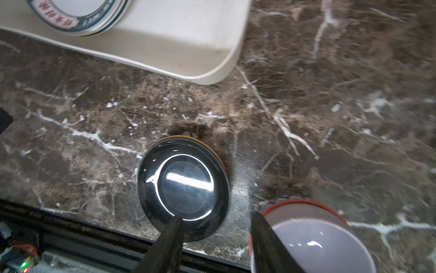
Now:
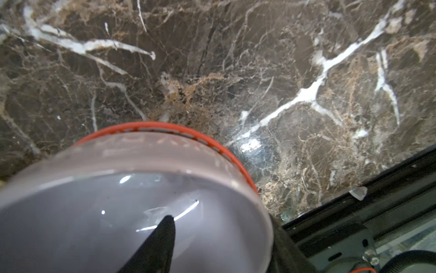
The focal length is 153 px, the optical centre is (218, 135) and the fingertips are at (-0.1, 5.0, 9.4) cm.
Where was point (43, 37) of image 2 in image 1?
[277, 121]
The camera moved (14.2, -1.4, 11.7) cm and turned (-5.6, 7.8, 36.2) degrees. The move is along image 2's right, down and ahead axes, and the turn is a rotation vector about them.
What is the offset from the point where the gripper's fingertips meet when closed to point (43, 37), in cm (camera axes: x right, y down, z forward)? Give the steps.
In image 1: (277, 121)
Lens distortion: small
Without the rotation = (277, 121) rotated by (5.6, -7.8, -36.2) degrees = (233, 82)
Parallax in x = 233 - 43 = 190 px
Pixels from centre = 233 - 218 = 15 px
Depth = (focal length × move right - pixels from centre × move ahead) / parallax = (153 × 14.2 - 15 × 11.7) / 190 = (2172.6 - 175.5) / 190 = 1997.1 / 190 = 10.5 cm
Right of the camera ≈ -12.1 cm
Down from the camera ≈ -6.3 cm
Offset = (right, down, depth) - fingertips = (-12.1, -6.3, 10.5) - (-0.1, 5.0, 9.4) = (-12.0, -11.3, 1.1) cm
Would closing now pinch that exact spot? no
